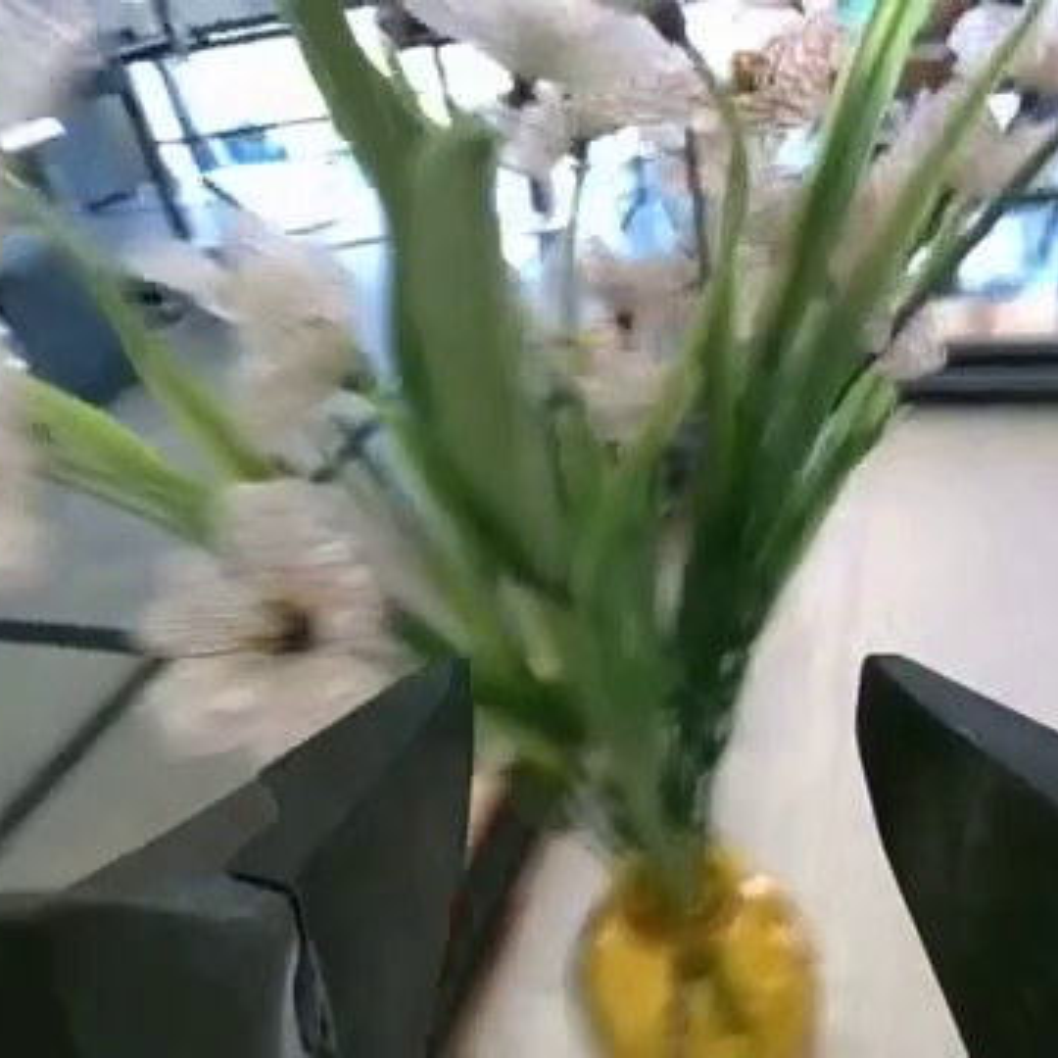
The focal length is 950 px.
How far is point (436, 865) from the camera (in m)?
0.09
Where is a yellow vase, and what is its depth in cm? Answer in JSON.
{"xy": [692, 953], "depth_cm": 23.3}
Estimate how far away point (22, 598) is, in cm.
221.1
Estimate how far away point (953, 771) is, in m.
0.08
